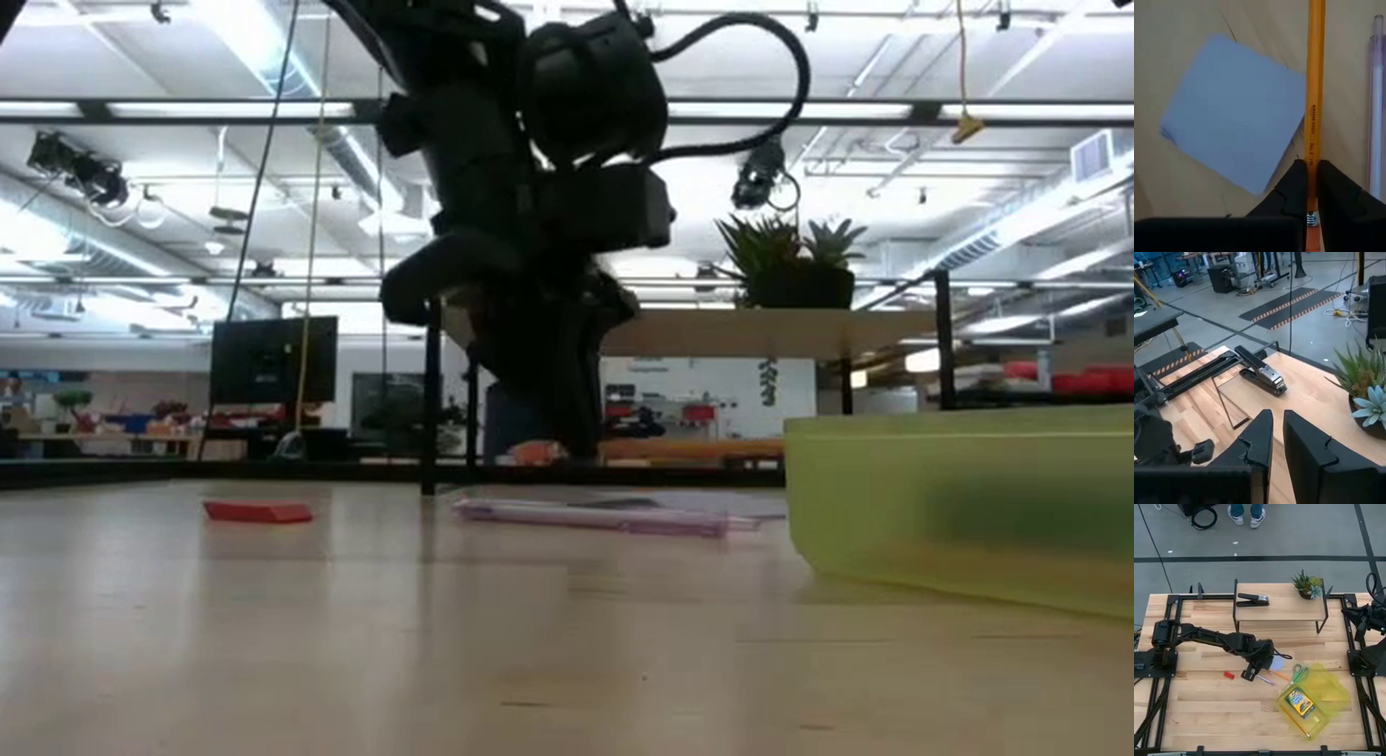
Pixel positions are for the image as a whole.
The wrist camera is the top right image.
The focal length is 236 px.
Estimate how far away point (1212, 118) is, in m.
0.140
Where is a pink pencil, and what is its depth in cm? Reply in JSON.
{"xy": [1380, 109], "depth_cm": 13.7}
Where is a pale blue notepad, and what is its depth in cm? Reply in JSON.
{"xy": [1235, 123], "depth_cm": 13.9}
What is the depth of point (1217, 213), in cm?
14.4
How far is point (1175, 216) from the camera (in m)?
0.146
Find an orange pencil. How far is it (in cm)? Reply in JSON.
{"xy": [1315, 87], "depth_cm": 9.6}
